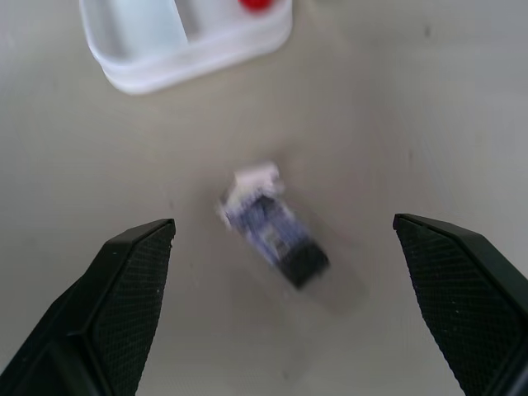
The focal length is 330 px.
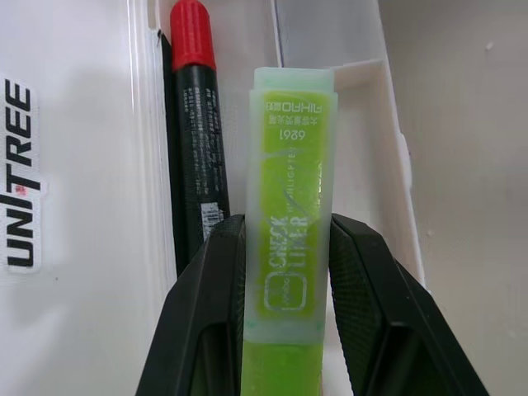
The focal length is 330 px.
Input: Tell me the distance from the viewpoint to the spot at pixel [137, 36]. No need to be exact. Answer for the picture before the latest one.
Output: about 6 inches
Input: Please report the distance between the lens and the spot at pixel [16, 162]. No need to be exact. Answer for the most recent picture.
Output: about 4 inches
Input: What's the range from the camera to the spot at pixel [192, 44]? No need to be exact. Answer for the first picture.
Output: about 5 inches
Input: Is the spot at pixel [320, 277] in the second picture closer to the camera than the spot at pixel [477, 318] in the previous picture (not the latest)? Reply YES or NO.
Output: NO
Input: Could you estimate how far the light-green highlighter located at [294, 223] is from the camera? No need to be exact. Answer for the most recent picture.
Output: about 4 inches
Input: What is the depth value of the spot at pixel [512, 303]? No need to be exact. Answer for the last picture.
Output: about 4 inches
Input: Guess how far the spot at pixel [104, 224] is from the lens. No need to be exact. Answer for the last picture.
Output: about 5 inches
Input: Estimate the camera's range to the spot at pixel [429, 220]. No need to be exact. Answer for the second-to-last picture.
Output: about 4 inches
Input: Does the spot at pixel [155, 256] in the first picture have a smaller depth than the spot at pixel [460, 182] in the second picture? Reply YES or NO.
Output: YES
